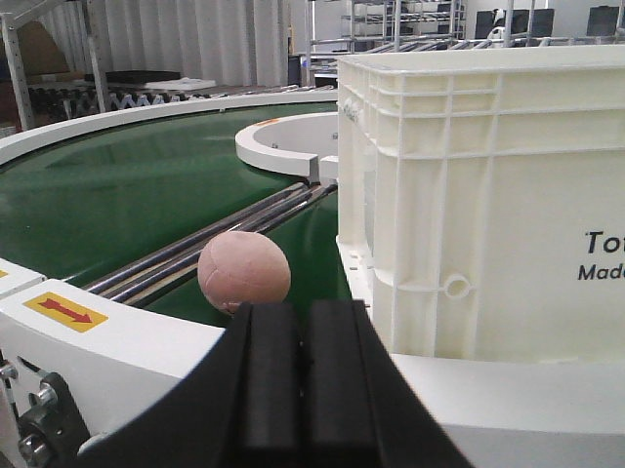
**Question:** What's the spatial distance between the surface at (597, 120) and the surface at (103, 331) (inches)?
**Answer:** 14.0

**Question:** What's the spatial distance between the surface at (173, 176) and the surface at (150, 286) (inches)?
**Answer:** 16.1

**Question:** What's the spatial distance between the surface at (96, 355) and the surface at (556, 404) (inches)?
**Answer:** 11.5

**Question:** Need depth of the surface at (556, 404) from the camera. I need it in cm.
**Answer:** 27.6

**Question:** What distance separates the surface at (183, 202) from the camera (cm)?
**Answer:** 76.4

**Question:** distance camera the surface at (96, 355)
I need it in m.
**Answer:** 0.337

